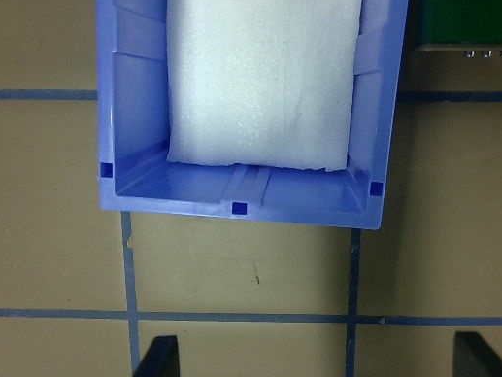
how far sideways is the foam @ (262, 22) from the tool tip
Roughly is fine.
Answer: left: 1 inch
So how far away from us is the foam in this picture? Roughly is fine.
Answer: 15 inches
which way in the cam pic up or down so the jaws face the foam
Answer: up
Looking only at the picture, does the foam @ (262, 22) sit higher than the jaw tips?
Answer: yes
